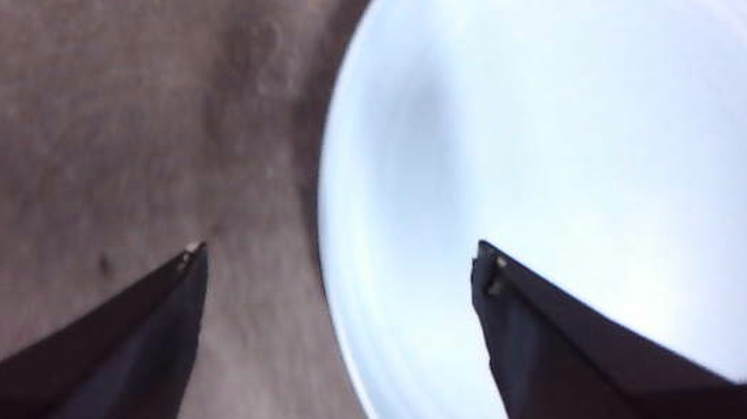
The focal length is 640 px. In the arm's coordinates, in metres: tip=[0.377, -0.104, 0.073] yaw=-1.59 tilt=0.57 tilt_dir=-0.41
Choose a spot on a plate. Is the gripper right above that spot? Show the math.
Plate: pixel (558, 92)
Going straight down, the gripper lands at: (298, 275)
Gap right in the picture ≈ 0.081 m
Gap up in the picture ≈ 0.055 m
Picture right, in the arm's axes = (cos(yaw), sin(yaw)) = (cos(-1.59), sin(-1.59)) = (-0.019, -1.000)
Picture up, in the arm's axes = (-sin(yaw), cos(yaw)) = (1.000, -0.019)
Move = gap right · picture right + gap up · picture up = 0.081 · (-0.019, -1.000) + 0.055 · (1.000, -0.019) = (0.053, -0.082) m
Goal = tip + move = (0.377, -0.104) + (0.053, -0.082) = (0.430, -0.186) m
Length of the move = √(0.053² + (-0.082)²) = 0.098 m
Lined up (within 0.02 m)? 0.098 ≥ 0.02, so no
